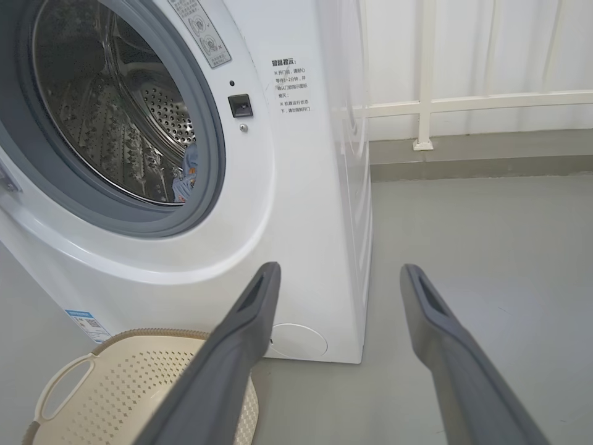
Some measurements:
What's the depth to point (102, 26) (cm)? A rough figure will do. 59
What's the camera's distance to point (280, 245) (cm)? A rough figure will do. 39
which one is more distant point (579, 233) or point (50, 180) point (579, 233)
